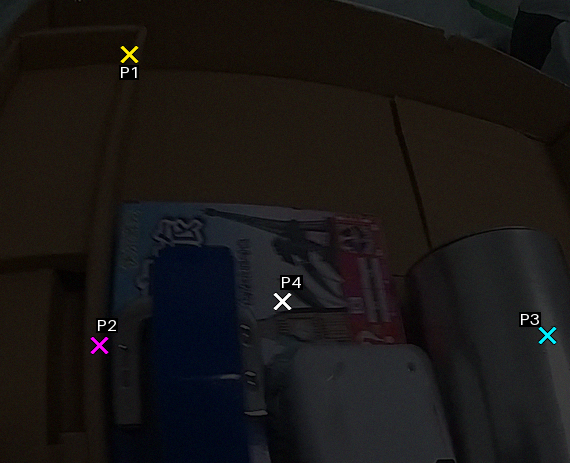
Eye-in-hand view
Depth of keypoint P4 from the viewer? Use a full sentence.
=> In camera coordinates, keypoint P4 has a depth of 186 millimeters.
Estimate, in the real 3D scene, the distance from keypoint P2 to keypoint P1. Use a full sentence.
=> The Euclidean distance from keypoint P2 to keypoint P1 measures 170 millimeters.
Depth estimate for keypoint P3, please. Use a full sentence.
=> The range from the camera to keypoint P3 is 152 millimeters.
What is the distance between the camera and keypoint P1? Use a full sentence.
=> Relative to the camera, keypoint P1 sits at a depth of 229 millimeters.
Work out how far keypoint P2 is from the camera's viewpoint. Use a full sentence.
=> Looking through the camera, keypoint P2 is about 132 millimeters away.
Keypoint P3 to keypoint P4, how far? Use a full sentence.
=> As the crow flies, keypoint P3 to keypoint P4 is 111 millimeters.
